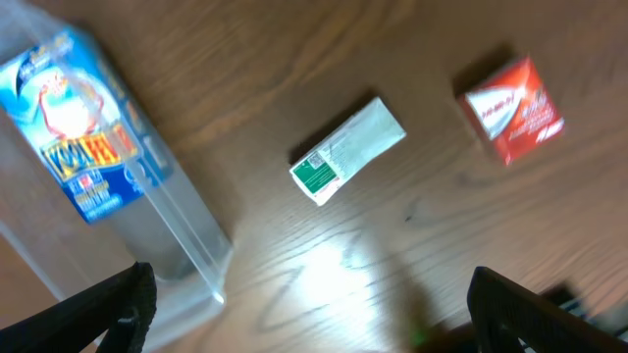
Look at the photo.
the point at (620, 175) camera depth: 37 centimetres
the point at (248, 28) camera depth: 33 centimetres
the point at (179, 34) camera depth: 33 centimetres
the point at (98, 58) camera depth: 32 centimetres
